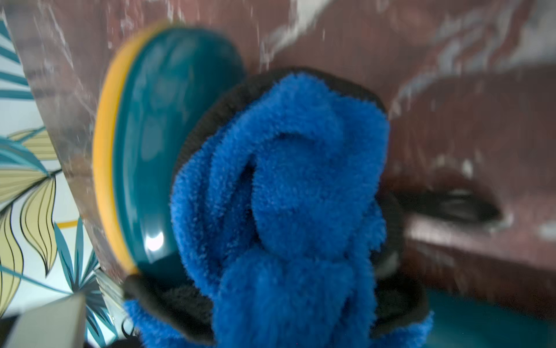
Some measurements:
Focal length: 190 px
Q1. What is the depth value of the surface at (391, 146) in centimeters?
A1. approx. 10cm

Q2. Check whether the distance from the camera to the surface at (42, 100) exceeds 20cm. Reply YES or NO.
A2. YES

Q3. Quick sanity check: the surface at (58, 262) more than 100cm out from the camera? Reply YES or NO.
A3. NO

Q4. Using depth, how far is the surface at (42, 100) from the surface at (58, 262) in centimeters?
A4. approx. 37cm

Q5. how far between the surface at (503, 170) and the surface at (104, 44)
Give it in centimeters.
A5. approx. 32cm

